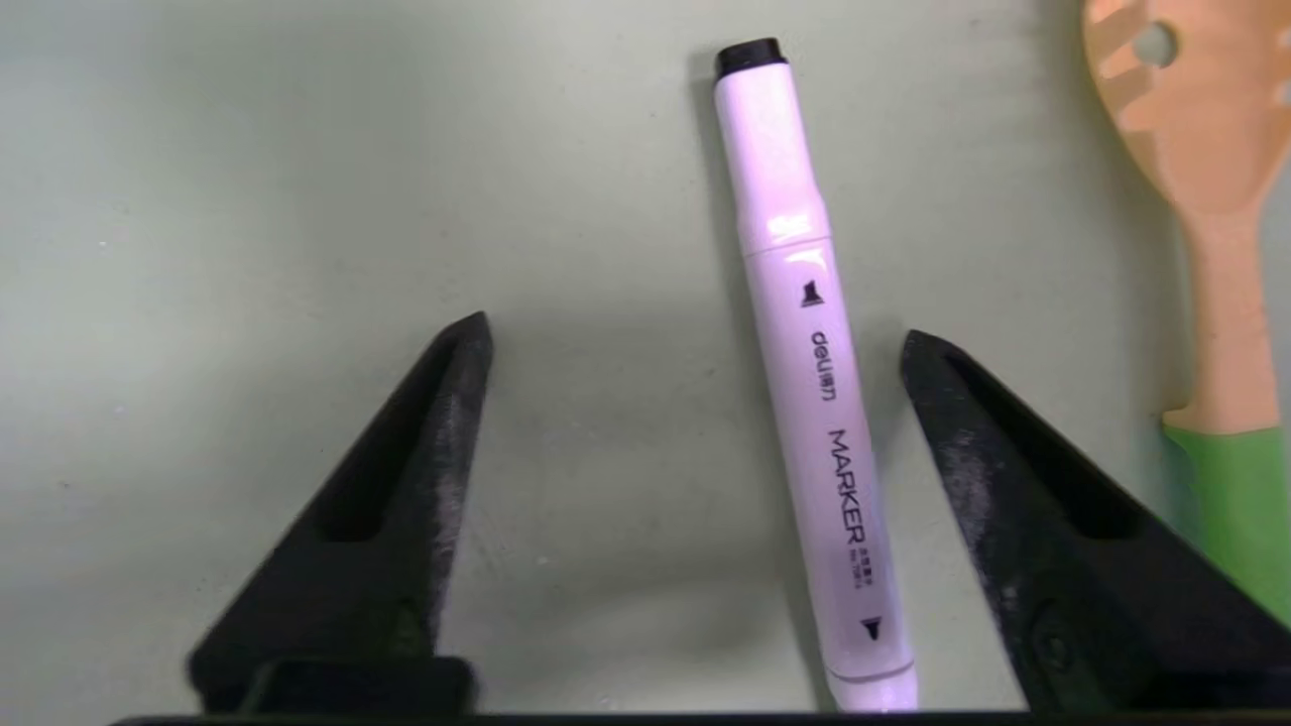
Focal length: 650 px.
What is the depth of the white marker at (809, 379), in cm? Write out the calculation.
Real span: about 1.6 cm
Endpoints: (768, 387), (858, 370)
Span in the image = sqrt((858 - 768)^2 + (387 - 370)^2) = 92 px
Distance = focal length * real span / span in the image = 650 * 1.6 / 92 = 11.3 cm
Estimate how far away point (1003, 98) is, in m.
0.127
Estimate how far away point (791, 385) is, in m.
0.115
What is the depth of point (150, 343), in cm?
12.4
